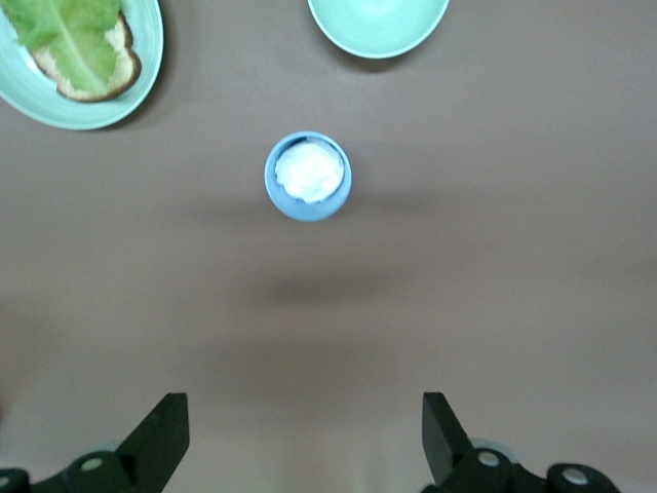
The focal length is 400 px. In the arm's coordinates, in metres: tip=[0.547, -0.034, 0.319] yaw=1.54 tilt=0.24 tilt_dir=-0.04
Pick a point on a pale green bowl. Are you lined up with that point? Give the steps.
Pale green bowl: at (368, 28)
Spot straight below the gripper: (322, 214)
Offset right in the image ≈ 0.052 m
Offset up in the image ≈ 0.198 m
Image right, in the arm's axes = (cos(yaw), sin(yaw)) = (cos(1.54), sin(1.54)) = (0.031, 1.000)
Image up, in the arm's axes = (-sin(yaw), cos(yaw)) = (-1.000, 0.031)
Move = offset right * image right + offset up * image up = 0.052 * (0.031, 1.000) + 0.198 * (-1.000, 0.031) = (-0.196, 0.058) m
New position = tip + move = (0.547, -0.034) + (-0.196, 0.058) = (0.351, 0.024) m
Length of the move = sqrt((-0.196)^2 + 0.058^2) = 0.204 m
Lined up (within 0.02 m)? 0.204 >= 0.02, so no
